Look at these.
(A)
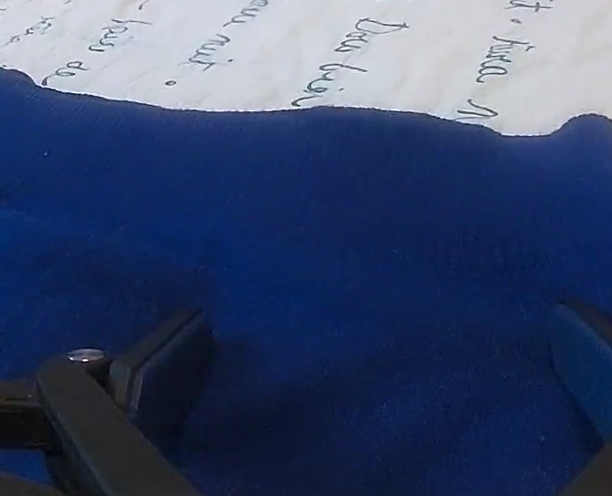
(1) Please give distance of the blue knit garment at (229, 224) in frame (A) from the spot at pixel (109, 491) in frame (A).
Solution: Roughly 11.2 cm.
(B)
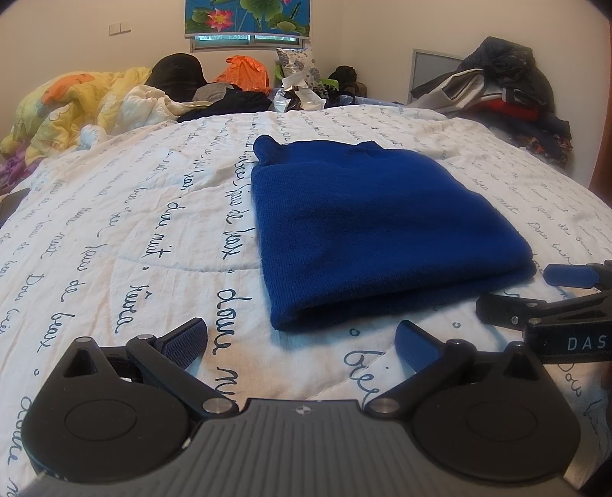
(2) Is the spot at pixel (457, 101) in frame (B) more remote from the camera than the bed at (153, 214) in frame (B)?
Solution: Yes.
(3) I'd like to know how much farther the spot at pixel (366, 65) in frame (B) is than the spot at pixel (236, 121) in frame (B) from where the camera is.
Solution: Roughly 184.4 cm.
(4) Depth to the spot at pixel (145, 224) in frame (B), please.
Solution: Roughly 24.3 cm.
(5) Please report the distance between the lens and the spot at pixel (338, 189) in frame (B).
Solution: Roughly 22.5 cm.
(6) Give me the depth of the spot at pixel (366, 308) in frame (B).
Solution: Roughly 15.9 cm.
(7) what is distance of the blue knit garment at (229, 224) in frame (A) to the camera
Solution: Roughly 17.5 cm.
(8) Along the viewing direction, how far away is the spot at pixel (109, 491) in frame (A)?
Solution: Roughly 6.7 cm.
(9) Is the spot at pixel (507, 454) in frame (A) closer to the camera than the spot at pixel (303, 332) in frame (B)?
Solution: Yes.
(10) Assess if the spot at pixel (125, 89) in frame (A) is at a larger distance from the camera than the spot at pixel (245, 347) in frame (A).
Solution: Yes.
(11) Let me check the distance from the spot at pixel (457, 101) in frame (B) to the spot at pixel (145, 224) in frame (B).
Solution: Roughly 185.6 cm.
